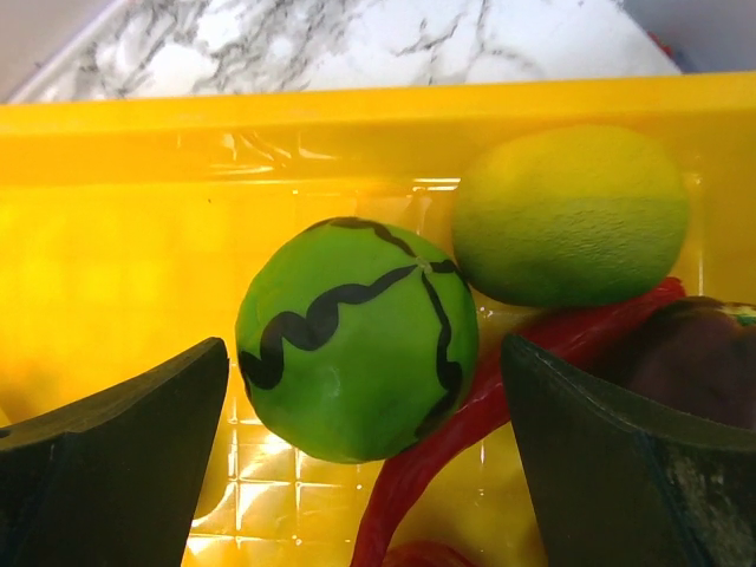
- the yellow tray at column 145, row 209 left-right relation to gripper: Left
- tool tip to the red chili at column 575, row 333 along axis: 0.9 centimetres
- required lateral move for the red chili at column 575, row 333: Right
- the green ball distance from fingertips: 3.0 centimetres
